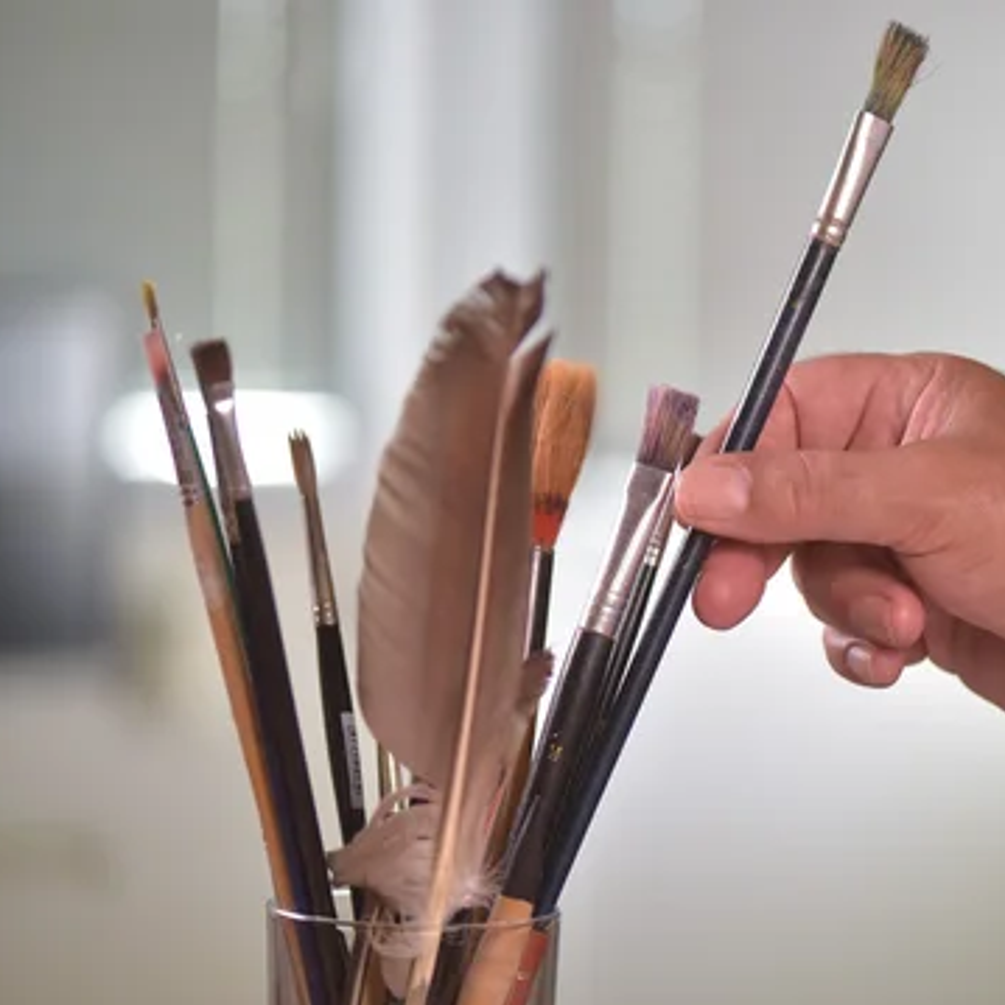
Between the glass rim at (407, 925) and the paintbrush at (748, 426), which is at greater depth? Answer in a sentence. Given the glass rim at (407, 925) and the paintbrush at (748, 426), the farther one from the lens is the paintbrush.
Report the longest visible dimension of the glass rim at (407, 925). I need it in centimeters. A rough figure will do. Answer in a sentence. From one end to the other, the glass rim at (407, 925) is roughly 8 centimeters.
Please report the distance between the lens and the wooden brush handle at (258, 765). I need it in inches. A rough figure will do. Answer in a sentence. Looking through the camera, the wooden brush handle at (258, 765) is about 32 inches away.
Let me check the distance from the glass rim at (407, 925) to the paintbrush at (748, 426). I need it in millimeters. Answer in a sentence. The distance separating the glass rim at (407, 925) and the paintbrush at (748, 426) is roughly 198 millimeters.
